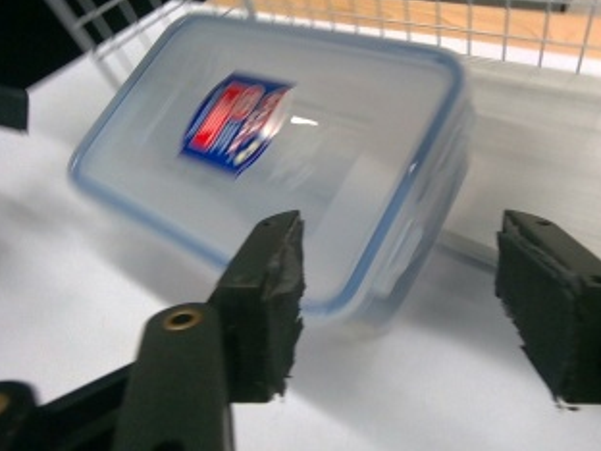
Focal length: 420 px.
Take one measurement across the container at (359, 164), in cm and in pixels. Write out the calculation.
True size ≈ 12.5 cm
Edge pixels: (216, 265), (346, 35)
Size in pixels = √((346 − 216)² + (265 − 35)²) = 264 px
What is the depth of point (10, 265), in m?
0.28
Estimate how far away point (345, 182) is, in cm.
17.5
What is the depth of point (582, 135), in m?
0.24
